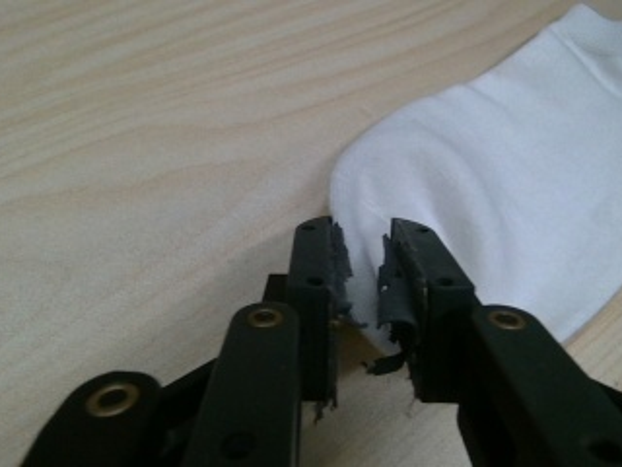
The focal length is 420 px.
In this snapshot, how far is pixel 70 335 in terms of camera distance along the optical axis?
3.93 inches

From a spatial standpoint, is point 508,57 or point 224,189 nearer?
point 224,189

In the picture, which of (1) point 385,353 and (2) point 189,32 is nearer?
(1) point 385,353

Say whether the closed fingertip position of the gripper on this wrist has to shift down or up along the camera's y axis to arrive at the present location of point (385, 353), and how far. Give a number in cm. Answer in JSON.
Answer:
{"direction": "down", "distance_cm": 2.0}

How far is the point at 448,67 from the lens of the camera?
15.5 cm

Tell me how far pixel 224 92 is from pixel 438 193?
2.91 inches

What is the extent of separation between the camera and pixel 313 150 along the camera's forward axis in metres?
0.131

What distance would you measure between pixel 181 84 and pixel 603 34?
0.176 m

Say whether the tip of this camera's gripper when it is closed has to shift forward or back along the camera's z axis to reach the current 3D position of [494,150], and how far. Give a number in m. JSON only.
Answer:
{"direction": "forward", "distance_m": 0.027}

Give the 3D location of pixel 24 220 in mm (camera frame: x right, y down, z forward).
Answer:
(-72, -3, 109)

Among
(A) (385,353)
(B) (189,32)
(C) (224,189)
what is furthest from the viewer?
(B) (189,32)

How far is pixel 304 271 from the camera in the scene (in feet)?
0.253

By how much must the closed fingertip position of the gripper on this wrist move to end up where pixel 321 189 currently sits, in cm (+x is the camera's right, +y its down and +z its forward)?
(-1.1, -2.0, 0.9)

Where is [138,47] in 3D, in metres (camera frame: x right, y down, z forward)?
(-0.055, -0.059, 0.137)

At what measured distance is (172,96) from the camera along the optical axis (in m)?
0.131

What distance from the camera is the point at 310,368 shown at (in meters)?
0.073

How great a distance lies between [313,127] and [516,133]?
0.236 feet

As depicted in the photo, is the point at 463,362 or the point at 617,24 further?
the point at 617,24

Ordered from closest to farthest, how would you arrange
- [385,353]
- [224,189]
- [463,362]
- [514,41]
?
[463,362]
[385,353]
[224,189]
[514,41]

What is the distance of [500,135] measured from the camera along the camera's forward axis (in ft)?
0.470

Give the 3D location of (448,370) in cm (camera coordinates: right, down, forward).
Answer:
(2.4, 2.4, 7.3)

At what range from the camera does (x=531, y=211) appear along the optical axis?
0.132m

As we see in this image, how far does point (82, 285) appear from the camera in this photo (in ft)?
0.344

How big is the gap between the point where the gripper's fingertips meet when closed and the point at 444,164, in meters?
0.035

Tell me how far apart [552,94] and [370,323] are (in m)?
0.125

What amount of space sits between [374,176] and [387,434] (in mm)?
65

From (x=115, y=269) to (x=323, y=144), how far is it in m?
0.069
